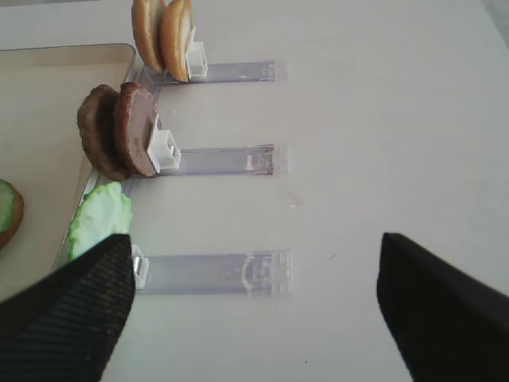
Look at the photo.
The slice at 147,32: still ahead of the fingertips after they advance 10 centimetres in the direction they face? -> Yes.
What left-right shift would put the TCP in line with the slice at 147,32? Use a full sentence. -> The side offset from the fingertips to the slice at 147,32 works out to 10.4 centimetres left.
